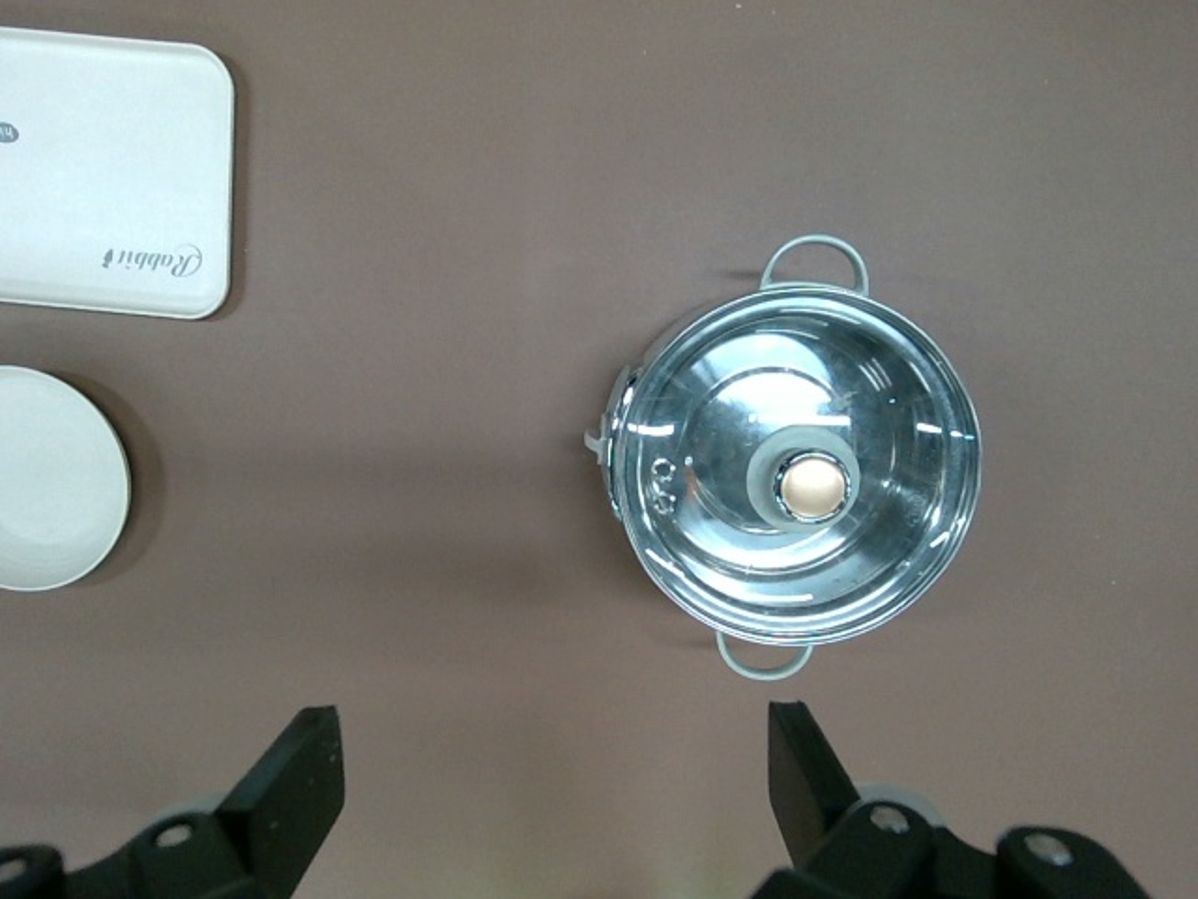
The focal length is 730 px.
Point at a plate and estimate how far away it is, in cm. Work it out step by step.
Position in the image: (64, 469)
Opposite edges: (65, 383), (65, 583)
Size in the image = 583 − 383 = 200 px
Actual size ≈ 17.8 cm
Distance = focal length × actual size ÷ size in the image = 730 × 17.8 ÷ 200 = 65.0 cm
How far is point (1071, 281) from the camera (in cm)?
57.9
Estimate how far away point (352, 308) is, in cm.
61.3
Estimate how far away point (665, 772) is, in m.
0.650
